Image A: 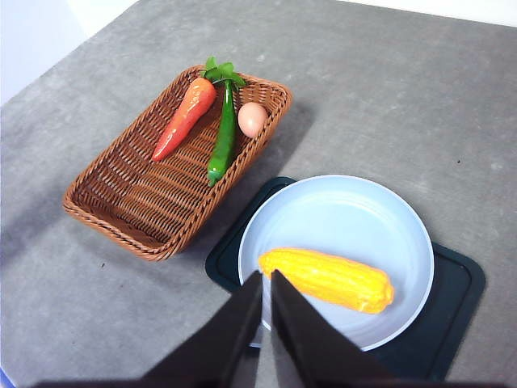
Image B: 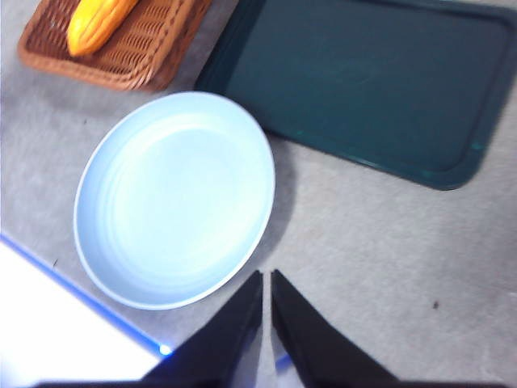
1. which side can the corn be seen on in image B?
Left.
